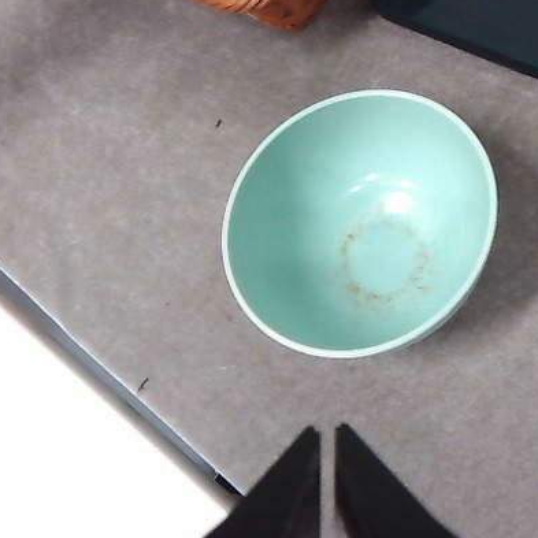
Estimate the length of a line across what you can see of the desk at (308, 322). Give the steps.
Real span ≈ 25.4 cm
Opposite edges: (245, 490), (417, 36)
Span in the image = √((417 − 245)² + (490 − 36)²) = 485 px
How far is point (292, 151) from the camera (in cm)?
29.1
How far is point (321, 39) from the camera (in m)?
0.36
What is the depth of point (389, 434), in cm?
28.3
